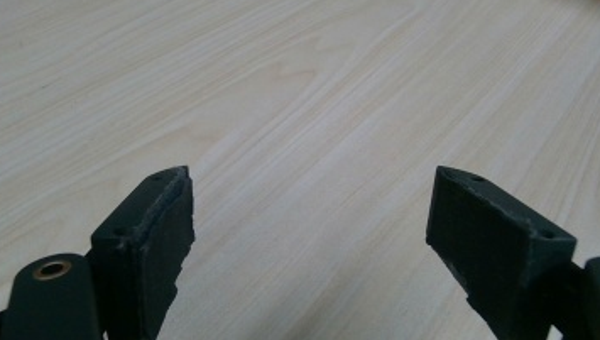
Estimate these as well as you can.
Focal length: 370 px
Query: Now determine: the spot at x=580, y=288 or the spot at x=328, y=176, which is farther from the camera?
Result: spot at x=328, y=176
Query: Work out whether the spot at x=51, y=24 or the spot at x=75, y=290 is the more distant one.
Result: spot at x=51, y=24
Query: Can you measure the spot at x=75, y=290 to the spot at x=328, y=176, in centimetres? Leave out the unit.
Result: 14
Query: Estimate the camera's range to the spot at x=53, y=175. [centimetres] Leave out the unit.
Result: 18
